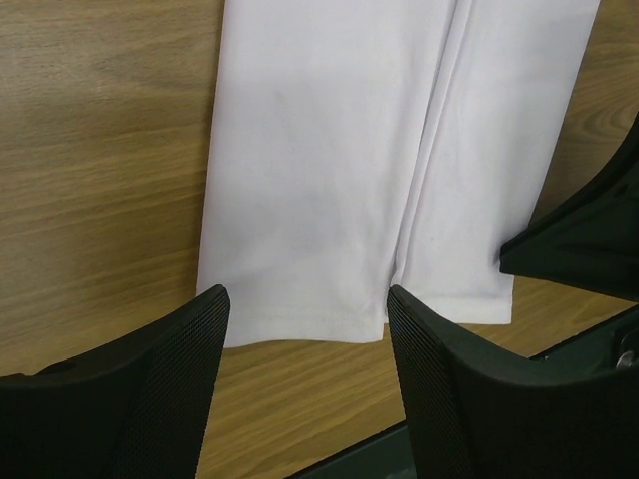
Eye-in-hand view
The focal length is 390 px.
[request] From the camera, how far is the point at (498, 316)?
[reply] It's roughly 11.0 inches from the lens.
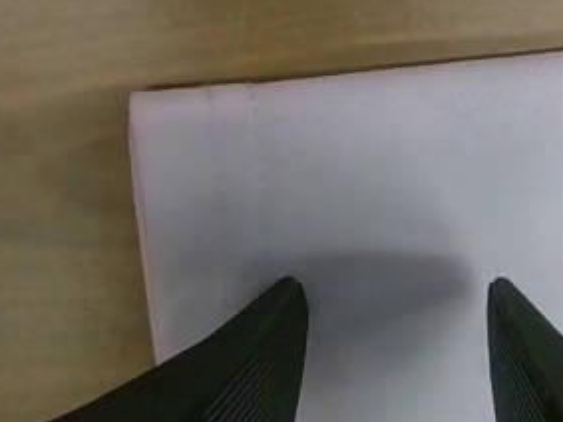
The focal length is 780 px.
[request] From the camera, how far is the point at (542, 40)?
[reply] It's roughly 5.6 inches from the lens.
